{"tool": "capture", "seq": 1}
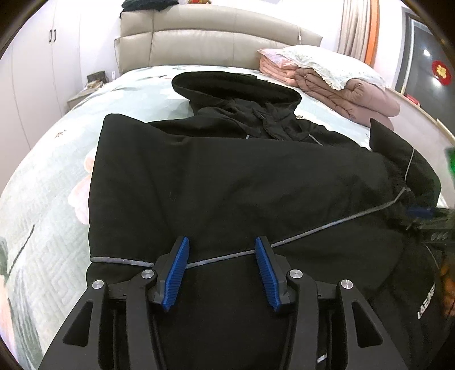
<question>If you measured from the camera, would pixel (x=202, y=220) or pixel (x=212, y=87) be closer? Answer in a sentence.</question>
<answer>I'd say pixel (x=202, y=220).</answer>
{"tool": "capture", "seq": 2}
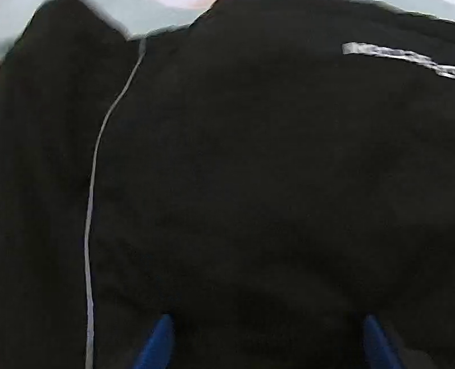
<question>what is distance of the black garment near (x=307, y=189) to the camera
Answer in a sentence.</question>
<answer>It's roughly 5.0 inches from the lens.</answer>
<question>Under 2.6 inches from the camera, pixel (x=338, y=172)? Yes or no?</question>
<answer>No.</answer>
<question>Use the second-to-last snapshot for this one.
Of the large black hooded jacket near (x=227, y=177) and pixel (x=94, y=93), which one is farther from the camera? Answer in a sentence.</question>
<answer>I think pixel (x=94, y=93).</answer>
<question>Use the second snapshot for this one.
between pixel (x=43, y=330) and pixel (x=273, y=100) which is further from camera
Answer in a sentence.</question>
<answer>My answer is pixel (x=273, y=100).</answer>
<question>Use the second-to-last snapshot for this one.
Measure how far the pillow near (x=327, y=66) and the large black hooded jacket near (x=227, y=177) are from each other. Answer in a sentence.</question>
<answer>They're about 38.3 inches apart.</answer>
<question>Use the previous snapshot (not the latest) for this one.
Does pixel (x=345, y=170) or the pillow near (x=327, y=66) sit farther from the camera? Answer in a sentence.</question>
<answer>That would be the pillow near (x=327, y=66).</answer>
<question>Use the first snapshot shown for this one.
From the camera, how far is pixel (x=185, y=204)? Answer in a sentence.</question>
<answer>It's roughly 5.6 inches from the lens.</answer>
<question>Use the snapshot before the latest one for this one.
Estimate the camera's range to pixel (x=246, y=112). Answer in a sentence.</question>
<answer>The depth is 10.8 inches.</answer>
